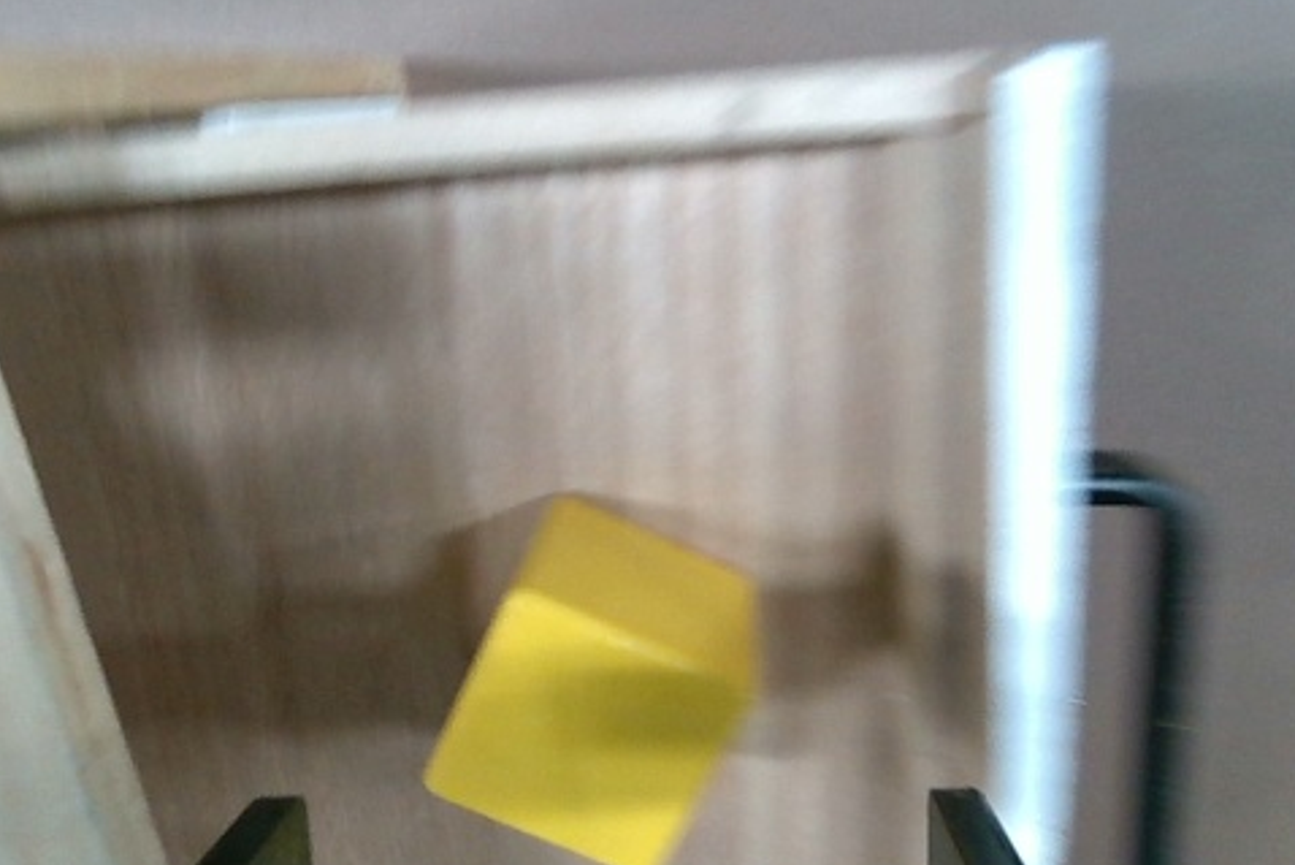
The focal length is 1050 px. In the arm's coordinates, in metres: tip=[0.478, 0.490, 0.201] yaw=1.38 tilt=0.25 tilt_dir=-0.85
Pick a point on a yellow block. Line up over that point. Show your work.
Yellow block: pixel (597, 687)
Going straight down, the gripper lands at: (647, 723)
Error right in the image ~ -0.010 m
Error up in the image ~ 0.007 m
Image right, in the arm's axes = (cos(yaw), sin(yaw)) = (cos(1.38), sin(1.38)) = (0.190, 0.982)
Image up, in the arm's axes = (-sin(yaw), cos(yaw)) = (-0.982, 0.190)
Move = error right * image right + error up * image up = -0.010 * (0.190, 0.982) + 0.007 * (-0.982, 0.190) = (-0.009, -0.008) m
New position = tip + move = (0.478, 0.490) + (-0.009, -0.008) = (0.469, 0.482) m
Length of the move = sqrt((-0.009)**2 + (-0.008)**2) = 0.012 m
Lined up before the move (within 0.02 m)? 0.012 < 0.02, so yes
